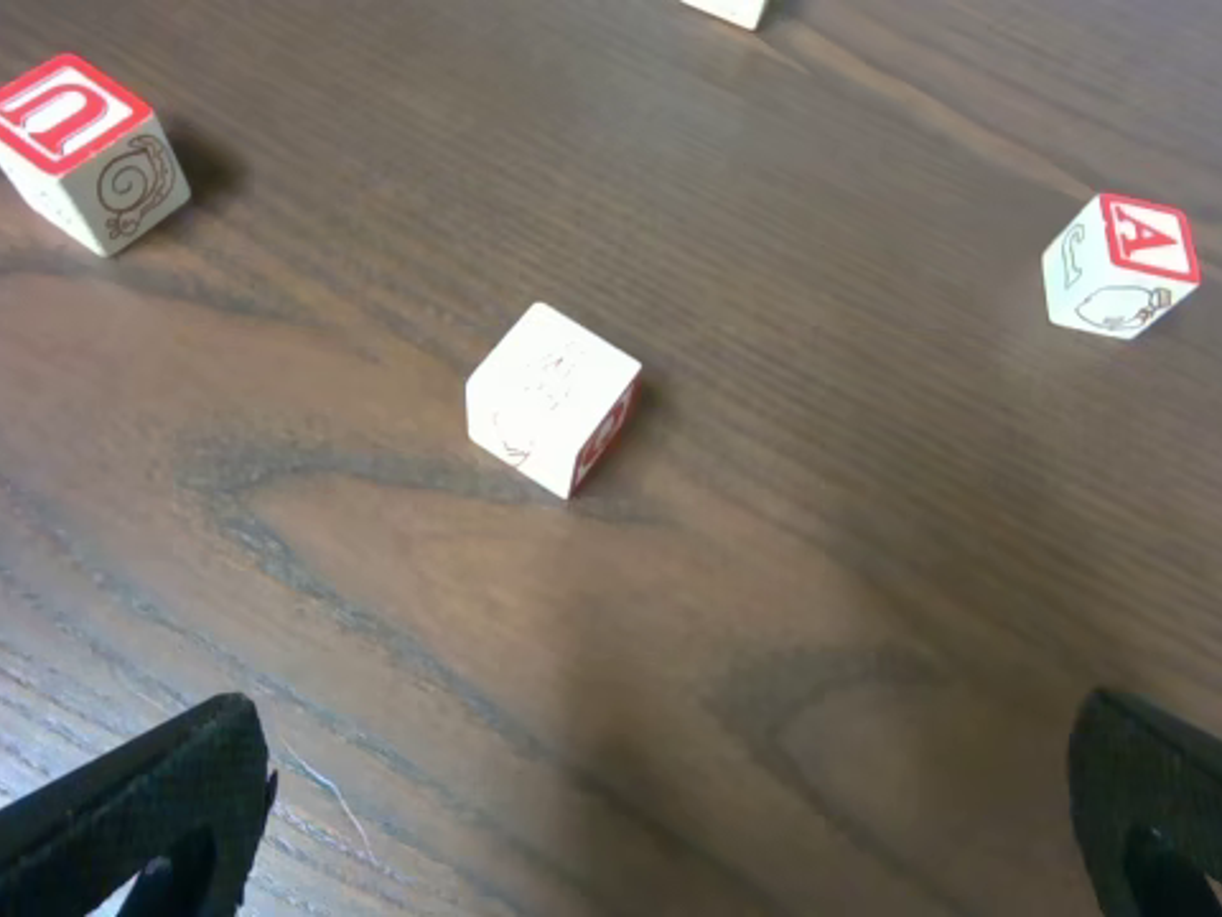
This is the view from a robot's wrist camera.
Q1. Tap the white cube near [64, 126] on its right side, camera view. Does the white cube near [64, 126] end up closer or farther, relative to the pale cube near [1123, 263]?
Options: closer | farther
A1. farther

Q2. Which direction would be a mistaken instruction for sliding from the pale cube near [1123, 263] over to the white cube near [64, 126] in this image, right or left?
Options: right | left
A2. right

